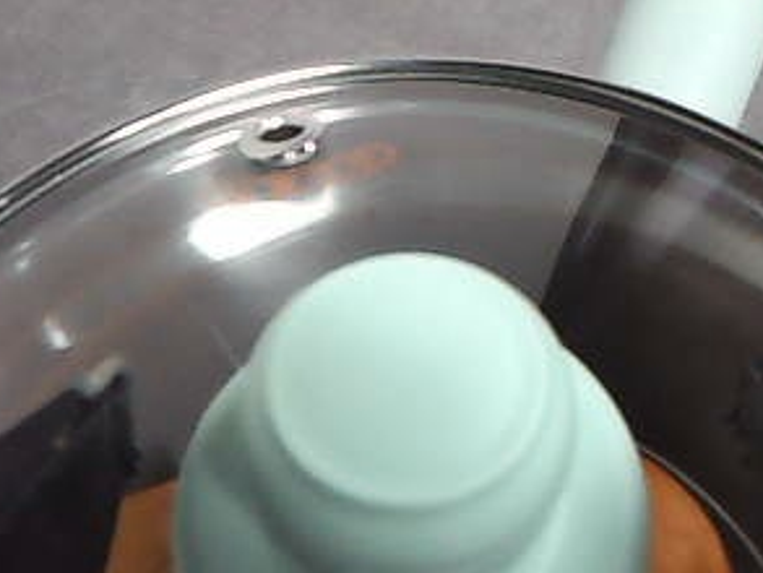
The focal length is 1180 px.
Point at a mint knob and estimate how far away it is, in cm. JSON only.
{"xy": [415, 496], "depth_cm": 10.4}
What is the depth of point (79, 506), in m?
0.11
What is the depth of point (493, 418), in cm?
10.8
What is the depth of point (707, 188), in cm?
18.3
